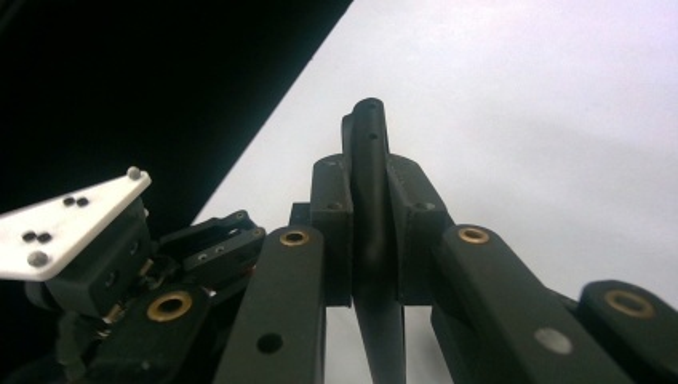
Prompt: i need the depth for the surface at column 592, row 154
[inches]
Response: 9.0 in.

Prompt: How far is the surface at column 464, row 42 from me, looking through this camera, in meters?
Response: 0.351 m.

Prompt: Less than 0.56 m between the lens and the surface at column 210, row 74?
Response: No.

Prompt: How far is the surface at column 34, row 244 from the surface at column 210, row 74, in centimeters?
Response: 71.3 cm.

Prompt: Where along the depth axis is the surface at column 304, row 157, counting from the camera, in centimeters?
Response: 42.7 cm.

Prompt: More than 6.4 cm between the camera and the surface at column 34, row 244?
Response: Yes.

